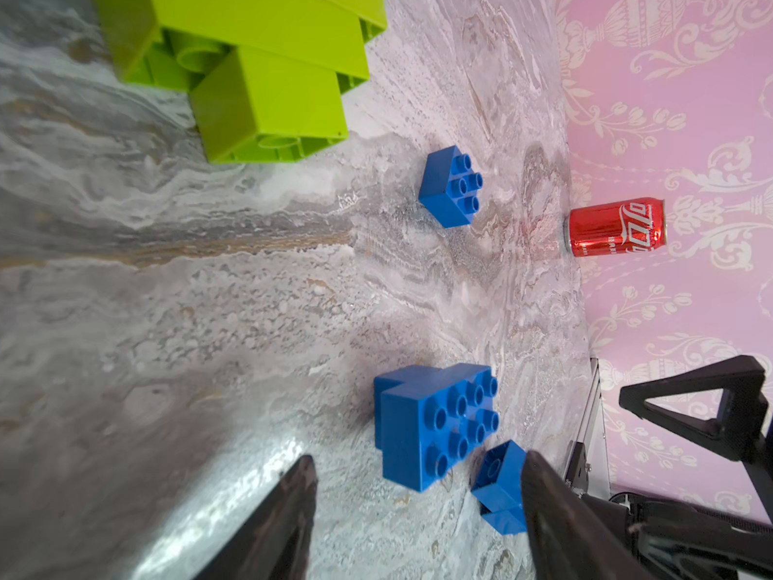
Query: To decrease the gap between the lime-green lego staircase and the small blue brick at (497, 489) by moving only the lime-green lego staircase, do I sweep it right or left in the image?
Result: right
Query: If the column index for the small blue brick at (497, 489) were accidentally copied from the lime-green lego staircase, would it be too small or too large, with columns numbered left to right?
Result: too small
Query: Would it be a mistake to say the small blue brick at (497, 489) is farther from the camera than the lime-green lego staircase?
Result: no
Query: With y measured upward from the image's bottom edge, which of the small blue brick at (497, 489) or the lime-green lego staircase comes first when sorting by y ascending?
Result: the small blue brick
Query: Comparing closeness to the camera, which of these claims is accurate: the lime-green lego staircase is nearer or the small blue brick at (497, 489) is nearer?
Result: the lime-green lego staircase is nearer
